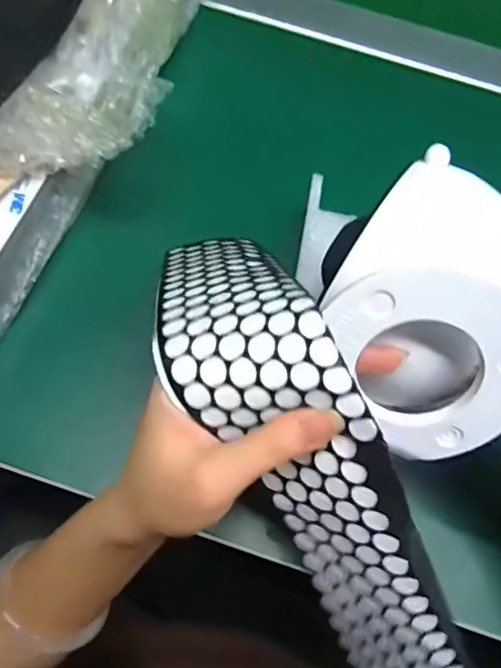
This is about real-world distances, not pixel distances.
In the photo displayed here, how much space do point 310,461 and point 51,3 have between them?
297 millimetres

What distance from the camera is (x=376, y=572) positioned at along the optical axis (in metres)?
0.21

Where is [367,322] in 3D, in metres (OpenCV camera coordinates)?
(0.041, -0.003, 0.190)

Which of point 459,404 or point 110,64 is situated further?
point 110,64

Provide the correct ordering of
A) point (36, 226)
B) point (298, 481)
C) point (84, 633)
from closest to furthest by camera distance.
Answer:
point (298, 481), point (84, 633), point (36, 226)

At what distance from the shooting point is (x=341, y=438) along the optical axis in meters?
0.20

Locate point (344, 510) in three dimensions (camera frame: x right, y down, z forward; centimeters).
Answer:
(3.7, 6.9, 20.5)

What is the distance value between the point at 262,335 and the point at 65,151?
0.17 m

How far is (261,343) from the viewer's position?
0.19m

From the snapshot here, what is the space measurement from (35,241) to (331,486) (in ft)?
0.71

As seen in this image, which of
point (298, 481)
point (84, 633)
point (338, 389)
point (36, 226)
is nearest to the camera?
point (338, 389)

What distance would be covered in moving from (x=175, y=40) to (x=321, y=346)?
295 millimetres

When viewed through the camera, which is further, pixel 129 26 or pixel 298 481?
pixel 129 26

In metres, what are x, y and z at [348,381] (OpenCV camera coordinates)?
(0.034, 0.017, 0.185)

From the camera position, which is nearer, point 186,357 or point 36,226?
point 186,357

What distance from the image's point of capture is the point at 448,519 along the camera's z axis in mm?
314

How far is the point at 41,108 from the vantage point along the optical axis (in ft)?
1.01

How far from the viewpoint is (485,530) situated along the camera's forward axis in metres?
0.30

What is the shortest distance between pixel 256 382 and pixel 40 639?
0.20 metres

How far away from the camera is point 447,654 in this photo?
0.21 metres

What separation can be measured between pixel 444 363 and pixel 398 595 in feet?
0.31

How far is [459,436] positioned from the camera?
21.0cm

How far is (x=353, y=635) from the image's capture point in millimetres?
225
